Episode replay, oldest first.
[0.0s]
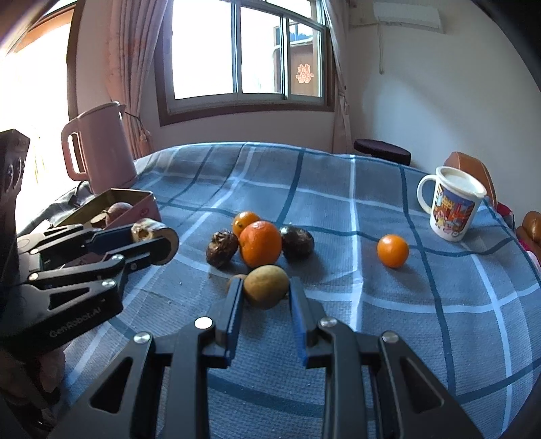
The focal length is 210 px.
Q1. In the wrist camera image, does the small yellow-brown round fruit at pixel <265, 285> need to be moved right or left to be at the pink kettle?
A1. left

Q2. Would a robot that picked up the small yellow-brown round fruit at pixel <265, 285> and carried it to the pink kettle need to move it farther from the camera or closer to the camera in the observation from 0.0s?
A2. farther

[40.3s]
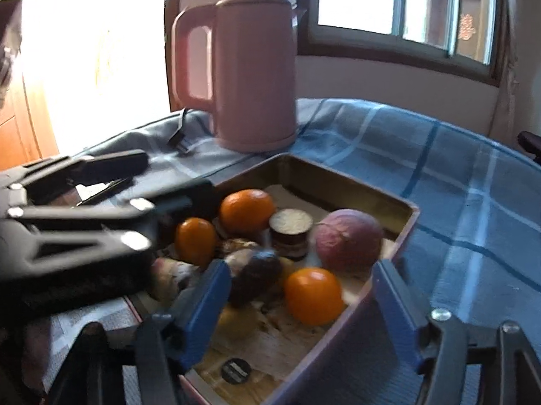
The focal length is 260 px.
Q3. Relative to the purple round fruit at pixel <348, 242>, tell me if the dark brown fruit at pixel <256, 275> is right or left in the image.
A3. left

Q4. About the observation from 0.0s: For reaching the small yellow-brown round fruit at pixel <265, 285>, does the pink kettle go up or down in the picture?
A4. down

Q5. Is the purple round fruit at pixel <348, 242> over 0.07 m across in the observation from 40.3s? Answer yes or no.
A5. No

